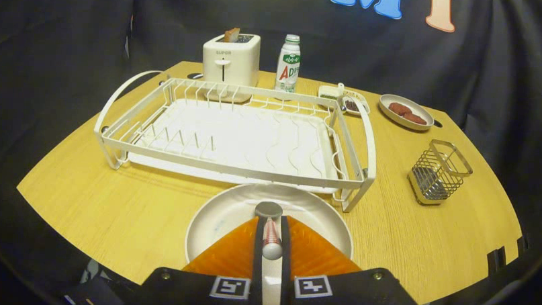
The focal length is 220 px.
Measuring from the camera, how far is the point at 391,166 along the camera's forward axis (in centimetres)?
44.2

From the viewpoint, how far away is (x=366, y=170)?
274 mm

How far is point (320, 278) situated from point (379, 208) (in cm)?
32.0

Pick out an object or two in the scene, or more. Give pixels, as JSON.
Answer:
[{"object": "spoon", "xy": [271, 242]}]

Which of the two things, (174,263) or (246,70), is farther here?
(246,70)

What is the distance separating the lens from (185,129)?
433mm

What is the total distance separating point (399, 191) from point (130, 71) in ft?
3.680

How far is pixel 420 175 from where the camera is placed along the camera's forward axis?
374 mm

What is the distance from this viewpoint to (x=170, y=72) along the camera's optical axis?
2.286ft

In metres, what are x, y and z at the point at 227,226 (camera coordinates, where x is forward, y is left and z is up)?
(0.277, 0.058, -0.114)

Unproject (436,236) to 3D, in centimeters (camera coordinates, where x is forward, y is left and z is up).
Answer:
(28.1, -29.1, -18.1)

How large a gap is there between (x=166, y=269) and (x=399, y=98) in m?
0.862

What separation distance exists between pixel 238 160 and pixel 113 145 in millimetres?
214

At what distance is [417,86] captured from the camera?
799 mm

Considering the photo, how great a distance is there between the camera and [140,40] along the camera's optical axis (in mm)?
723

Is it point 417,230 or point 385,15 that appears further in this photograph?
point 385,15

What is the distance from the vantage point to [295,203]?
30.9 cm

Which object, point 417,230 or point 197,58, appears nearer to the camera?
point 417,230
